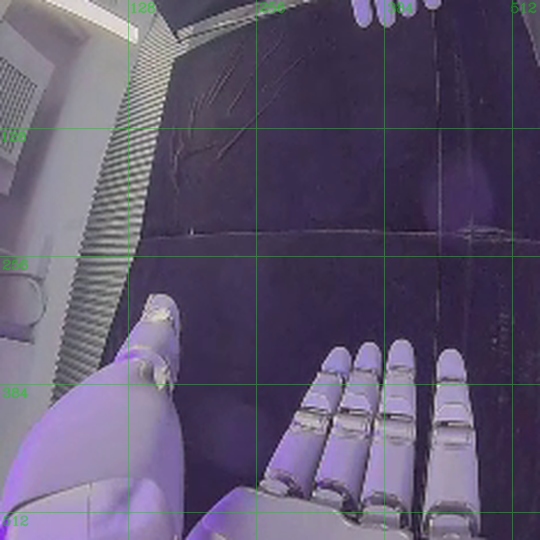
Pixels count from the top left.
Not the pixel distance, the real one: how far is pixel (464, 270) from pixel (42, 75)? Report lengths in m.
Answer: About 2.41 metres.
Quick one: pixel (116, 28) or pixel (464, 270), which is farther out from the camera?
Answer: It would be pixel (116, 28).
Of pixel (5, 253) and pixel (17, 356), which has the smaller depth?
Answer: That's pixel (17, 356).
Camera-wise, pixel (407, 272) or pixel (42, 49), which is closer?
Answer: Looks like pixel (407, 272).
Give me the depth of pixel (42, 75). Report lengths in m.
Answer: I'd say 1.61 metres.
